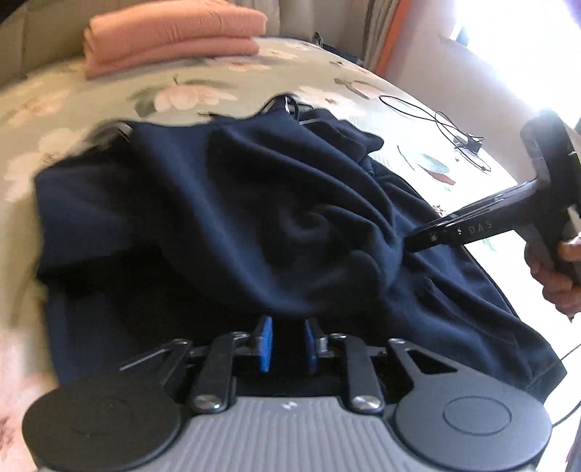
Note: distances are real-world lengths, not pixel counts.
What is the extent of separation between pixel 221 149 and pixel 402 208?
22.7 cm

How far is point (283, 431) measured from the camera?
0.050 meters

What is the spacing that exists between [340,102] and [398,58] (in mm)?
1514

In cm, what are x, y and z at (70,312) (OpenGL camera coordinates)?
(-18.0, -4.6, -16.6)

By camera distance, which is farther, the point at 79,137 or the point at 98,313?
the point at 79,137

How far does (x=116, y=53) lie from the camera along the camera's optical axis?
1.538 feet

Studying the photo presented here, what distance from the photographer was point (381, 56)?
1.422 metres

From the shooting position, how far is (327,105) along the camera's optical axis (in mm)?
511

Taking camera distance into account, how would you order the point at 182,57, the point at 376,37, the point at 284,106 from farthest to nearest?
the point at 376,37
the point at 182,57
the point at 284,106

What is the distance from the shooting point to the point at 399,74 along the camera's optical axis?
58.63 inches

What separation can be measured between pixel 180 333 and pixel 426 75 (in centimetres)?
199.1

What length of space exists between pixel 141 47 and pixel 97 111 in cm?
36.0

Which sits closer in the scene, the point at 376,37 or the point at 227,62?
the point at 227,62

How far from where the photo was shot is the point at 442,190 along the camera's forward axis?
0.392 metres

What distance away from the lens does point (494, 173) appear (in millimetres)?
570

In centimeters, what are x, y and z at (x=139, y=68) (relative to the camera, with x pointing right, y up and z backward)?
(-41.0, 51.3, -52.2)

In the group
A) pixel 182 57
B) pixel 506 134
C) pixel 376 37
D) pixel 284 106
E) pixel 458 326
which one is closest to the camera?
pixel 458 326

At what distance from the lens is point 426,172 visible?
41.7 cm

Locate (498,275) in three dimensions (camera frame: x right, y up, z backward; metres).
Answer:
(0.293, -0.027, -0.297)

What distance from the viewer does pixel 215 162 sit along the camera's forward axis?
0.898 ft

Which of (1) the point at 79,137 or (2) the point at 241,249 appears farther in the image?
(1) the point at 79,137

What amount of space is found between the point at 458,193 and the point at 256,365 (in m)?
0.468

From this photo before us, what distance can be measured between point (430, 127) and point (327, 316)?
68.2 cm
